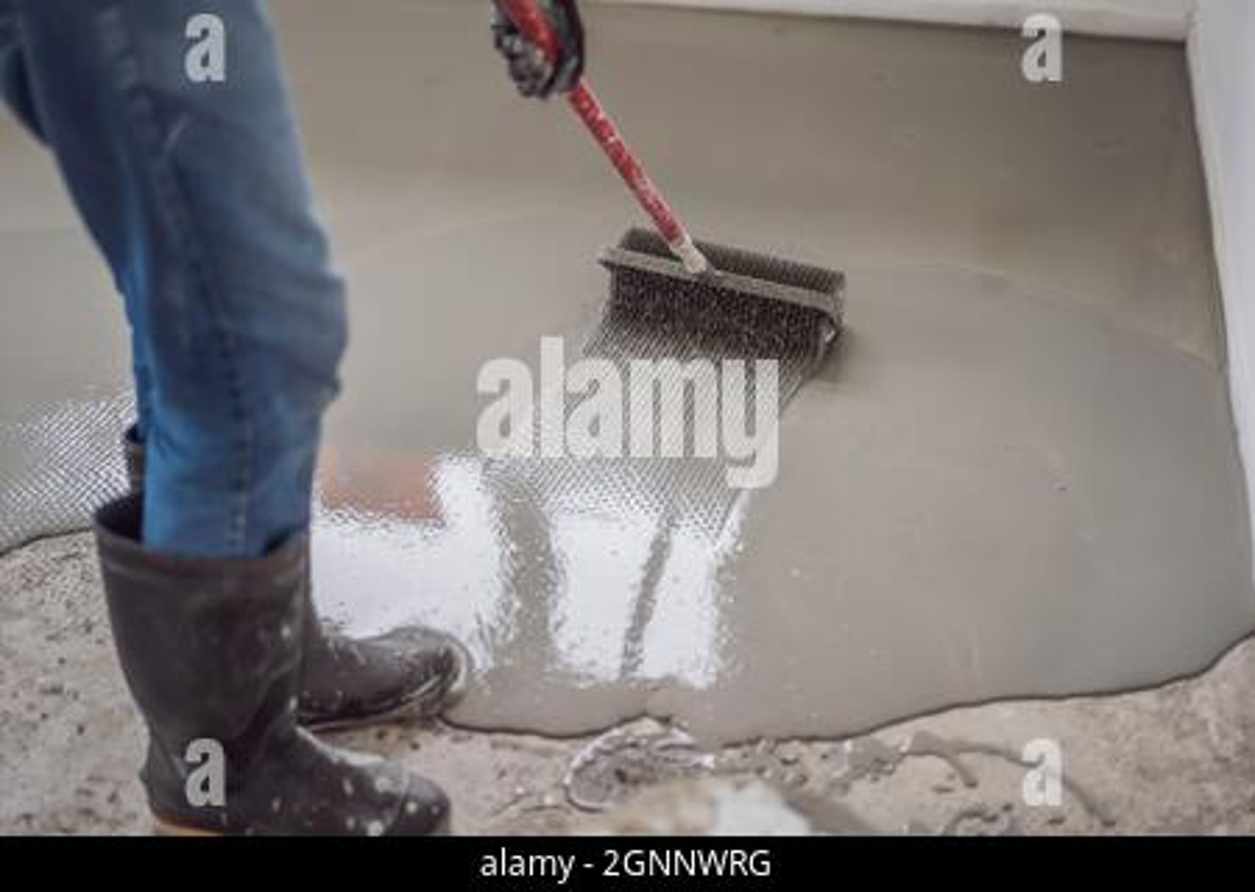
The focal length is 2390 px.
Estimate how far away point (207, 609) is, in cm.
207.8
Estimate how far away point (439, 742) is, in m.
2.436
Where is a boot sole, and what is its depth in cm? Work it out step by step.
Pixel: (216, 834)
Edges: (154, 832), (450, 829)
Span in pixels = sqrt((450 - 154)^2 + (832 - 829)^2) = 296 px
Real span: about 27.8 cm
Depth = focal length * real span / span in pixels = 2390 * 27.8 / 296 = 224.5 cm
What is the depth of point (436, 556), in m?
2.677
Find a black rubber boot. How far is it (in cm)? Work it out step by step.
Pixel: (238, 698)
Edges: (99, 514), (344, 834)
Span in pixels = sqrt((344 - 99)^2 + (834 - 514)^2) = 403 px
Real span: about 36.3 cm
Depth = focal length * real span / span in pixels = 2390 * 36.3 / 403 = 215.3 cm
